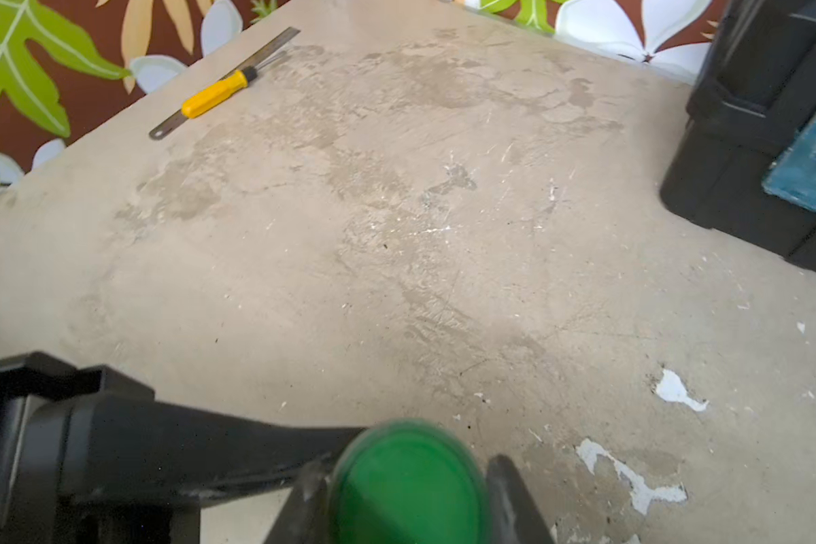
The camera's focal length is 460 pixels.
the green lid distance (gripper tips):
8mm
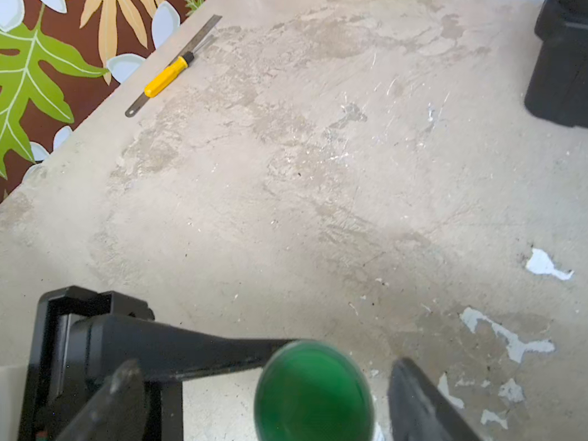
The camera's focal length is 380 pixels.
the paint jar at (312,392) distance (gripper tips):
16mm
